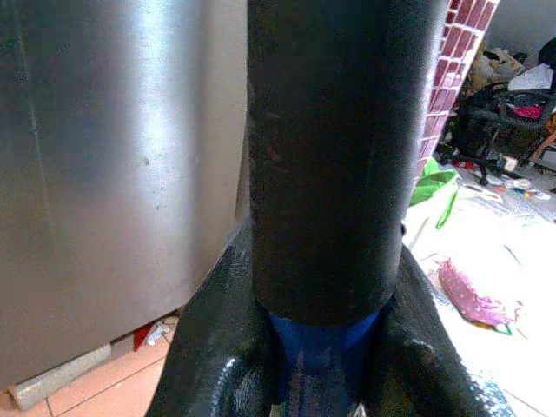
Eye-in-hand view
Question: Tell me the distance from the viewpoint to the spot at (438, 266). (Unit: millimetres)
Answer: 1492

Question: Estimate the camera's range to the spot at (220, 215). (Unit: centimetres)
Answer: 90

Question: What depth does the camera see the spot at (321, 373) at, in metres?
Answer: 0.06

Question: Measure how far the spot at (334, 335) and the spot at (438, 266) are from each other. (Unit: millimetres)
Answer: 1599

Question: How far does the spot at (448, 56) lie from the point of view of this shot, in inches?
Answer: 22

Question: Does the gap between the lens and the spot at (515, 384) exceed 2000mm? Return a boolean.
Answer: False

